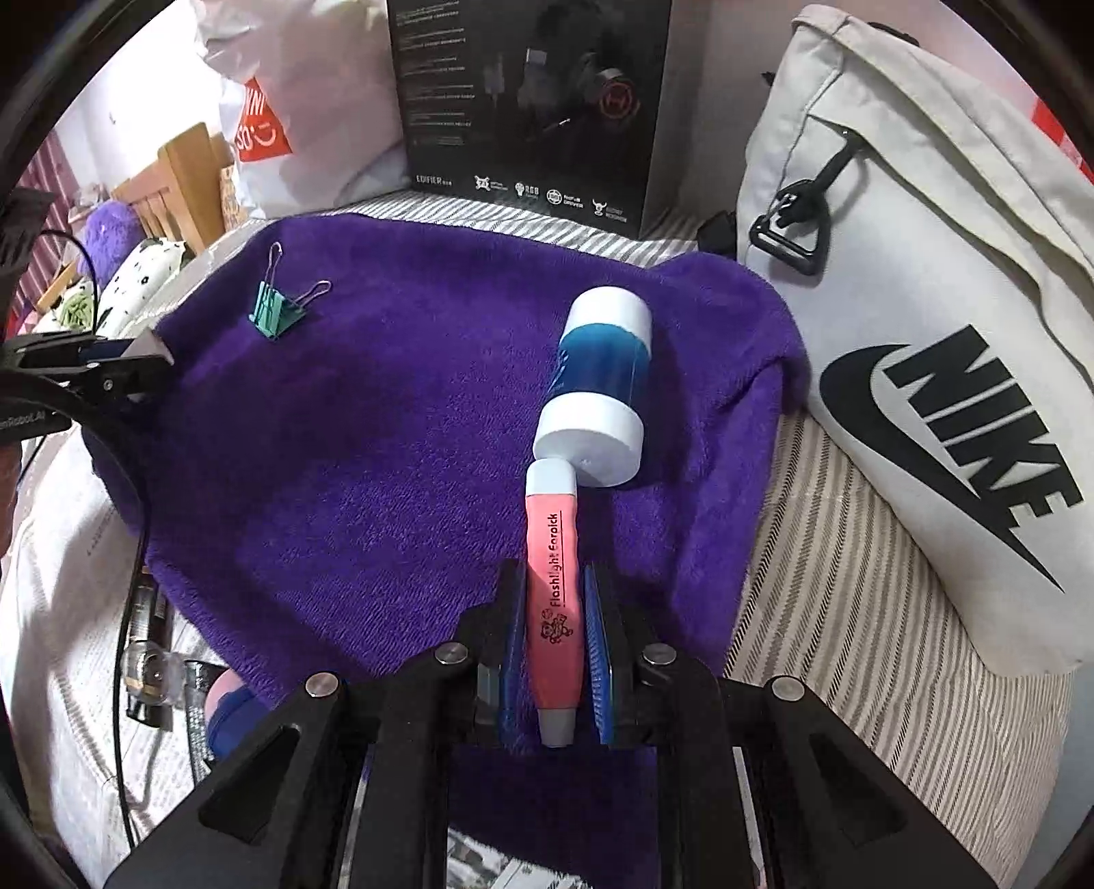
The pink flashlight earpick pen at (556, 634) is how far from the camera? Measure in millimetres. 111 millimetres.
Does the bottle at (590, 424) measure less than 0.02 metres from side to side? No.
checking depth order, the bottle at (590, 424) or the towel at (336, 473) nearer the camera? The bottle.
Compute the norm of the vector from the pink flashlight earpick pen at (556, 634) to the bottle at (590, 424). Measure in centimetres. 6 centimetres.
